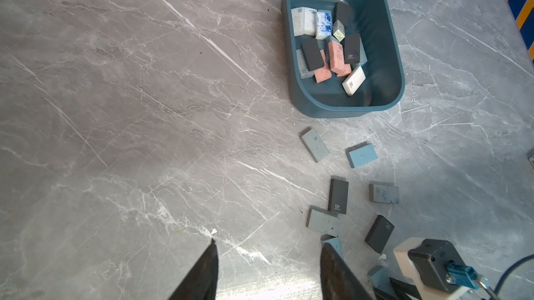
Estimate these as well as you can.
> vertical distance from gripper axis to the storage box near column 346, row 111 (gripper frame), in inches? Format: JSON Positive means down.
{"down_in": -0.2}
> Going 10 in along the direction the fingers point: short of the storage box near column 346, row 111 still? Format: JSON
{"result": false}
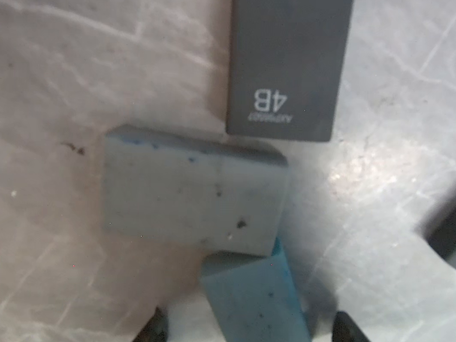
> vertical distance from gripper axis to the blue eraser near column 259, row 326 (gripper frame), in inches? Format: JSON Positive means down.
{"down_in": -0.4}
